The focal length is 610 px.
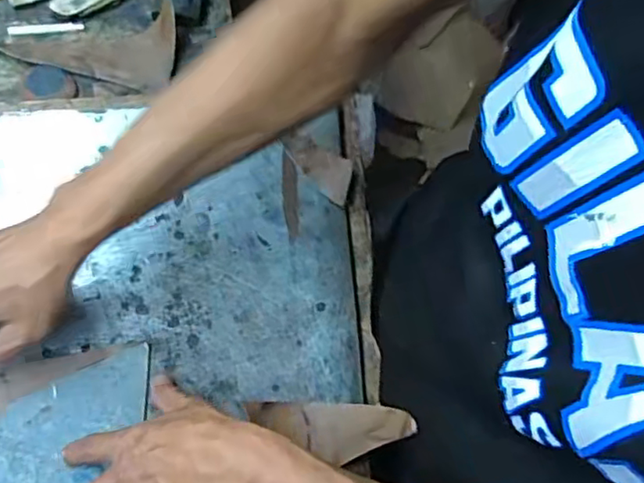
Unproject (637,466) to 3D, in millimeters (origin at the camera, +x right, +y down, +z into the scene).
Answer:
(116, 85, 245)

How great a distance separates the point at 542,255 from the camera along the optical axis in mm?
297

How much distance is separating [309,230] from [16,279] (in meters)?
0.246

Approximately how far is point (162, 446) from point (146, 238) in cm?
21.2

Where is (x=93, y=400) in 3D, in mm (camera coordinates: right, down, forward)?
(-179, 124, 446)

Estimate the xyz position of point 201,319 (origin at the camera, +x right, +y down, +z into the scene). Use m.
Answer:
(-0.101, 0.065, 0.490)

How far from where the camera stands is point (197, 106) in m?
0.383

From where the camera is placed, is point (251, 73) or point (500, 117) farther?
point (251, 73)

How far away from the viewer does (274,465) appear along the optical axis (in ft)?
1.083

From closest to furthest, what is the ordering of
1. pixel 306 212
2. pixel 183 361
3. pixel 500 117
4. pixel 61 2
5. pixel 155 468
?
pixel 500 117
pixel 155 468
pixel 183 361
pixel 306 212
pixel 61 2

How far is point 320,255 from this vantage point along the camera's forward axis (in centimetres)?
52.3

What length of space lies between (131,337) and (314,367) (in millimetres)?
150

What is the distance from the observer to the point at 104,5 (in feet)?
2.115

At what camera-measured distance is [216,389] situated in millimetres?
467

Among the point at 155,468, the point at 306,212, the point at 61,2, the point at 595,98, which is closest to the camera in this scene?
the point at 595,98

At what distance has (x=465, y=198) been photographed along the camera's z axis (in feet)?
1.188

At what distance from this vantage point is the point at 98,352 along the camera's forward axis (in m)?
0.463

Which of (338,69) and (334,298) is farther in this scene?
(334,298)

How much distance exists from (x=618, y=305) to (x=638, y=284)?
0.013m

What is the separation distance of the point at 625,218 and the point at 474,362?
0.125 meters

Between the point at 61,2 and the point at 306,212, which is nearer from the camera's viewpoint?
the point at 306,212

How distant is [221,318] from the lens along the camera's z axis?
0.492 metres

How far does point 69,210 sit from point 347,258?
237 mm
